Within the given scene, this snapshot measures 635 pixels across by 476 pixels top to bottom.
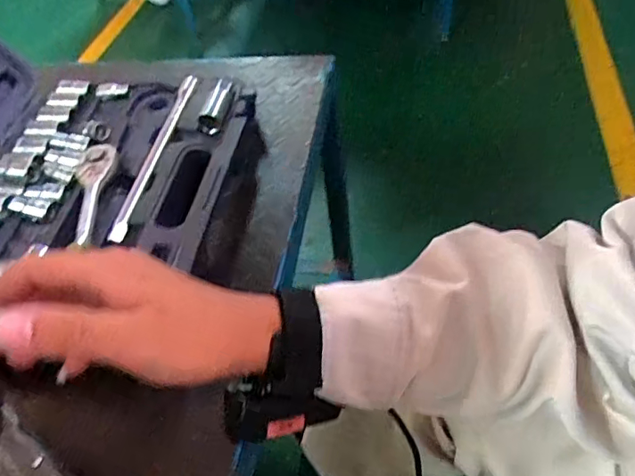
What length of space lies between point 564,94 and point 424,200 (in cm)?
29.2

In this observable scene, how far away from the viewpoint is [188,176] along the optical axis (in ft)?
1.712

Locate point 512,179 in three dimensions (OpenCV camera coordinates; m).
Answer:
(0.295, -0.088, 0.793)

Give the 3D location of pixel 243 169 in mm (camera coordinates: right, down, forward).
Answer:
(-77, -72, 552)

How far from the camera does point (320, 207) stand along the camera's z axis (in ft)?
2.912

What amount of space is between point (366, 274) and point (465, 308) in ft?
2.270

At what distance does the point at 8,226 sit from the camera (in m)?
0.502

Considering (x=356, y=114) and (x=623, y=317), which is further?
(x=356, y=114)

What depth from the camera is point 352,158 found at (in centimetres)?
78.2

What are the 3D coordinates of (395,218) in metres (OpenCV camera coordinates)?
(0.132, -0.032, 0.886)

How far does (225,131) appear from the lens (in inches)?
21.73

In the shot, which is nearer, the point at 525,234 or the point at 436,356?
the point at 436,356

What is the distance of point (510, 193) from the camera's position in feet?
2.705

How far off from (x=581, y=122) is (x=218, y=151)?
44.6 centimetres

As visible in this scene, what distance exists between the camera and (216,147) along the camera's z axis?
1.772 feet

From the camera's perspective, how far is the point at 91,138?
1.825 ft

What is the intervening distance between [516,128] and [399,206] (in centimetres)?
23.9

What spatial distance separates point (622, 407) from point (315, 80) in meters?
0.473

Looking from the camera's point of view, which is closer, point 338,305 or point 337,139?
point 338,305

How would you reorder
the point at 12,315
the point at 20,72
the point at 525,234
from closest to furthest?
the point at 12,315
the point at 525,234
the point at 20,72

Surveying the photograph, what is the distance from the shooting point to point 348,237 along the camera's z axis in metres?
0.935

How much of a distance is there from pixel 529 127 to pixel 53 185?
1.843 ft

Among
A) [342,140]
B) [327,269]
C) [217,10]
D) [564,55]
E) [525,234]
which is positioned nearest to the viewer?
[525,234]
